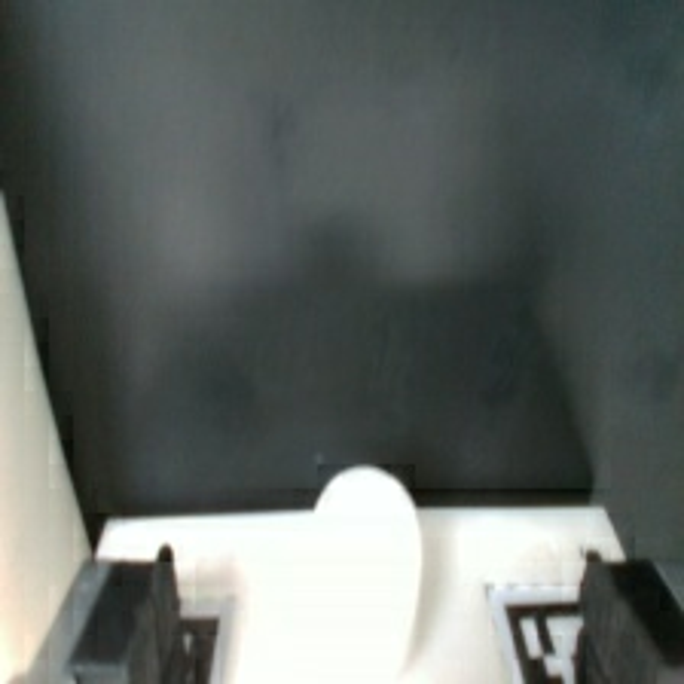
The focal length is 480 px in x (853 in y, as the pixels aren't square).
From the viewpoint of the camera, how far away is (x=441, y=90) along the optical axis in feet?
0.28

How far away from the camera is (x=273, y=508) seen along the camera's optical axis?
103mm

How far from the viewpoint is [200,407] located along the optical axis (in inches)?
4.00

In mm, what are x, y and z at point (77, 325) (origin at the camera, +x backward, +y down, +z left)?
(-95, -1, 53)

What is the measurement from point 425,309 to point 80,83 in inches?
2.63

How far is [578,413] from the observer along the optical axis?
0.347ft

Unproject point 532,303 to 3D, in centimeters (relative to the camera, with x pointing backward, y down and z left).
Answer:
(-9.8, -0.4, -3.8)

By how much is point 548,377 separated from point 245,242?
65 millimetres

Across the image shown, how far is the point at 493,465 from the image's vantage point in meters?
0.11

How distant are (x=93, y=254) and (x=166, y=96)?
23 millimetres

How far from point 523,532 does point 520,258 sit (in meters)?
0.03

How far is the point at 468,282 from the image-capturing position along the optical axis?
0.10 metres

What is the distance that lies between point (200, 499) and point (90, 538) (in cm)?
2.4

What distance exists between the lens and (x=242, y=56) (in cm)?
8.3

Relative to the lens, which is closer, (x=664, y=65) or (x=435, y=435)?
(x=664, y=65)

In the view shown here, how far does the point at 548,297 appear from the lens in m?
0.10

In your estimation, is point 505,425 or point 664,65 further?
point 505,425

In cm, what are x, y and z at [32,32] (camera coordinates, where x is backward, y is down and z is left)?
(-8.0, -2.9, 5.3)

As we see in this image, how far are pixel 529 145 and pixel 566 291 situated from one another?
0.02 m

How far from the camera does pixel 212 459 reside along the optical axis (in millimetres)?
105
